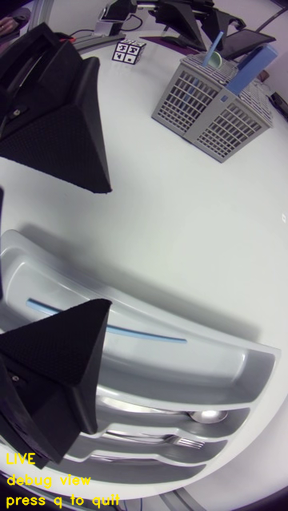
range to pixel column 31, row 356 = 5 centimetres.
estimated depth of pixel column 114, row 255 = 18 centimetres.
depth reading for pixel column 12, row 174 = 16 centimetres.
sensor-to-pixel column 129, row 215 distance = 20 centimetres.
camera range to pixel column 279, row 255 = 29 centimetres.
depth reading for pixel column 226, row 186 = 26 centimetres.
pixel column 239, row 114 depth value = 17 centimetres.
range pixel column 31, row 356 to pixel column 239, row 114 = 29 centimetres.
